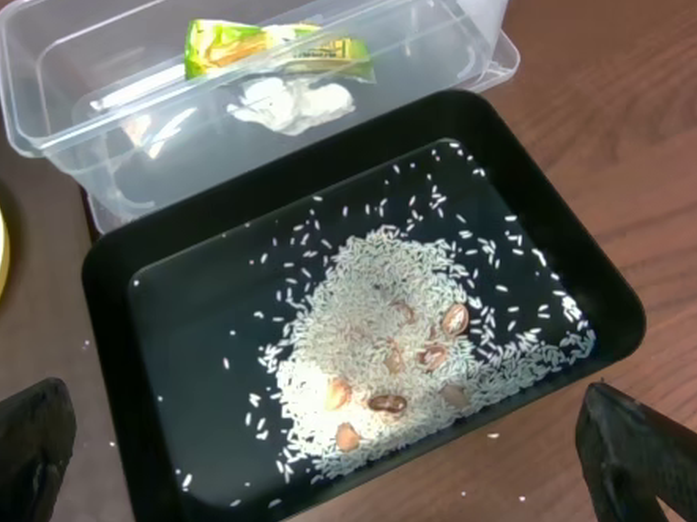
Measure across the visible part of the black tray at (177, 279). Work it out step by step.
Real size ~ 27.2 cm
Edges: (112, 412), (571, 213)
Size in the image = sqrt((571 - 112)**2 + (412 - 213)**2) = 500 px
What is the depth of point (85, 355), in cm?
31.6
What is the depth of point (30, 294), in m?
0.339
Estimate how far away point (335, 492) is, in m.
0.251
